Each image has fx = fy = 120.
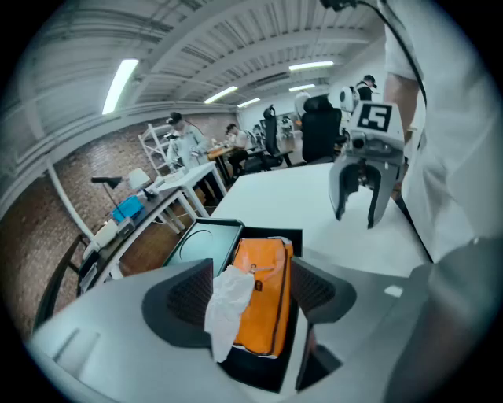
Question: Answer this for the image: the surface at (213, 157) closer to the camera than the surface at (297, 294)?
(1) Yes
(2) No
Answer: 2

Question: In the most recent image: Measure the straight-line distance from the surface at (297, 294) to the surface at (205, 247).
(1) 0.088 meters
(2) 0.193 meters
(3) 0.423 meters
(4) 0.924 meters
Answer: 2

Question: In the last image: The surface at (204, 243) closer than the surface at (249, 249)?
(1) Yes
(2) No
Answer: 2

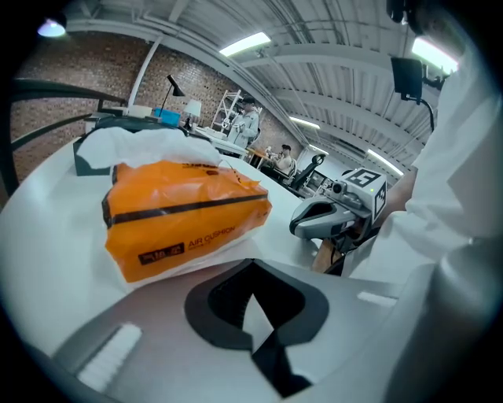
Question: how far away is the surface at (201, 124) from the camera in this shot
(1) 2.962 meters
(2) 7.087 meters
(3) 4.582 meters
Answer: 1

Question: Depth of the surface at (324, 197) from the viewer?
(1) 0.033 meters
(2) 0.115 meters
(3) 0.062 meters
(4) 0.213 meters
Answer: 4

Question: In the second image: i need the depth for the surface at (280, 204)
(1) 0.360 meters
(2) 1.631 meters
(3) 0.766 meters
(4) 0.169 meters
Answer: 1

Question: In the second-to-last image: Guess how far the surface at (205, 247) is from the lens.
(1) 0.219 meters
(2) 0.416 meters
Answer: 1

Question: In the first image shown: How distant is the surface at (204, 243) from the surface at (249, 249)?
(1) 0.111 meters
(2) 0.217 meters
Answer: 1

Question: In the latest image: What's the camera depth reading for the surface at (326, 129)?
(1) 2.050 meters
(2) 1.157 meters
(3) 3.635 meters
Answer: 3

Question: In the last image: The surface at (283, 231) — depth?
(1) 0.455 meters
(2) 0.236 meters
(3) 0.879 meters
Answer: 2

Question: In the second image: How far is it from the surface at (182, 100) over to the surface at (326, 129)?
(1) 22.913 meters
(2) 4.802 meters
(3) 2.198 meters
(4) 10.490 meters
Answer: 2

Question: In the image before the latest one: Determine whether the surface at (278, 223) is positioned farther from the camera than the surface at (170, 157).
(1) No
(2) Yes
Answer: 1

